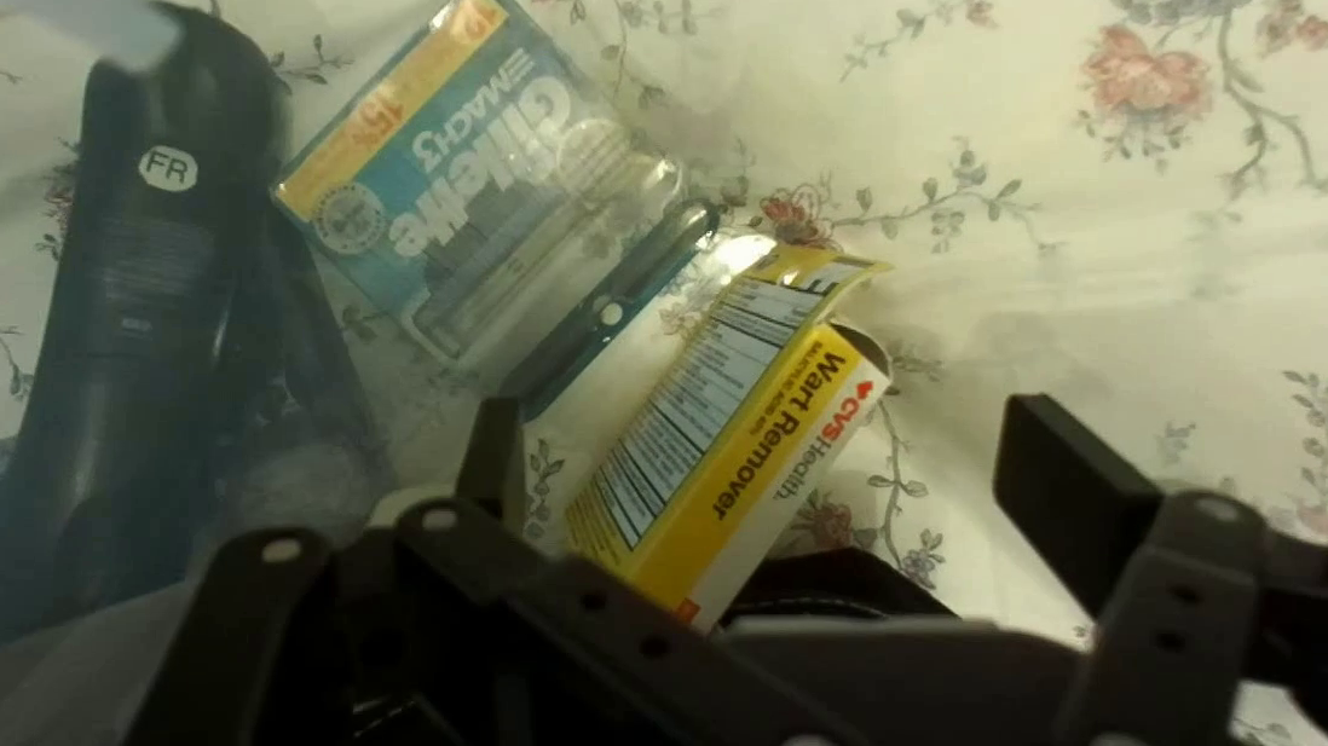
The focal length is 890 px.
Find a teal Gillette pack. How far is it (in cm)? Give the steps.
Pixel: (479, 191)
Edge pixels: (371, 80), (617, 324)
Span in the image = sqrt((617 - 371)^2 + (324 - 80)^2) = 346 px
Physical span: about 11.0 cm
Depth = focal length * physical span / span in the image = 890 * 11.0 / 346 = 28.3 cm
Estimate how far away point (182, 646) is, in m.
0.092
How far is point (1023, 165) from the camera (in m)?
0.283
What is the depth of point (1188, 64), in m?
0.279
